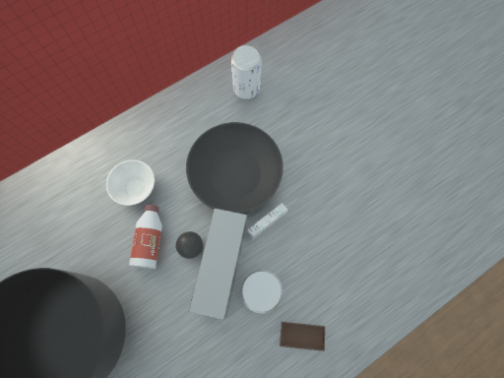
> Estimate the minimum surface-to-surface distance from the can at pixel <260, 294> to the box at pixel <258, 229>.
3 inches
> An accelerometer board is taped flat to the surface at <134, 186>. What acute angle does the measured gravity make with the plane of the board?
89°
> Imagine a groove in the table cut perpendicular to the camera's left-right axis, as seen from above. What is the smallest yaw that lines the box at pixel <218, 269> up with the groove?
10°
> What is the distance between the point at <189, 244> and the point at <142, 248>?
4 inches
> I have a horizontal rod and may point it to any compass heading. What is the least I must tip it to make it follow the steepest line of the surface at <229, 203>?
28°
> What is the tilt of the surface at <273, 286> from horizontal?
0°
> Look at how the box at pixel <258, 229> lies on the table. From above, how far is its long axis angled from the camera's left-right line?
38°
